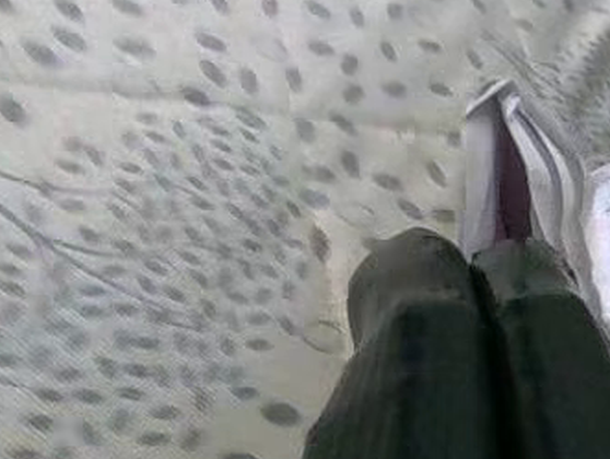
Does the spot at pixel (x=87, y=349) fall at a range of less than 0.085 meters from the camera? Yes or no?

no

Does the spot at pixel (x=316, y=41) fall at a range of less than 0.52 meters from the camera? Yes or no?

yes

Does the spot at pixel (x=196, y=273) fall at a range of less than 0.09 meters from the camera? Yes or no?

no

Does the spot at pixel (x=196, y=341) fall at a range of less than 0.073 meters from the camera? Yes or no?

no

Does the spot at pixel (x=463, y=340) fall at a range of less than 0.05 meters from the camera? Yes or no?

no

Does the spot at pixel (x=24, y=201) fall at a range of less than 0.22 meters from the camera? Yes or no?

yes

